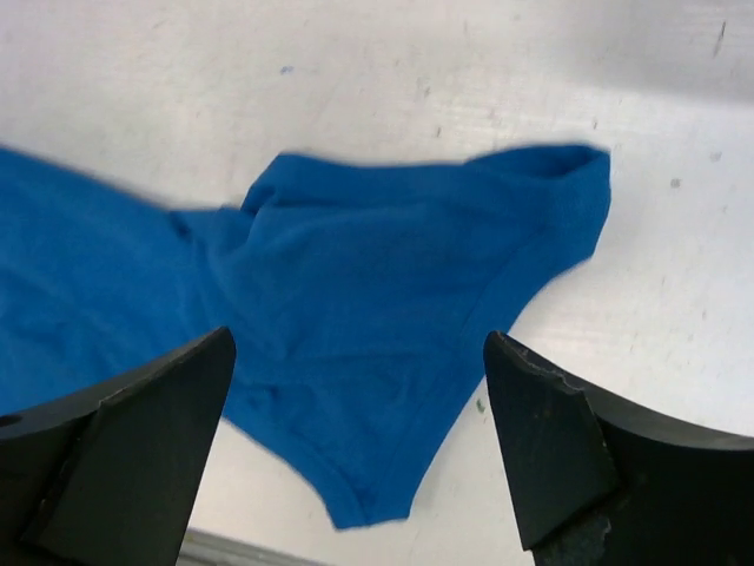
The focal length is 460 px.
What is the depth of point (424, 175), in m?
0.250
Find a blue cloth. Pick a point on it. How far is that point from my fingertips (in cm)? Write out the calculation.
Where the fingertips would meet: pixel (357, 341), depth ≈ 14.9 cm
Blue cloth: pixel (359, 283), depth ≈ 26.0 cm
Forward = object depth − fingertip depth = 26.0 − 14.9 = 11.1 cm
Right of the fingertips ≈ -0.4 cm
Down from the fingertips ≈ -2.0 cm
Total distance = √(forward² + right² + down²) = √(11.1² + (-0.4)² + (-2.0)²) = 11.3 cm
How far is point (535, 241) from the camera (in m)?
0.245
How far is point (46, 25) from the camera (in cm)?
28.9
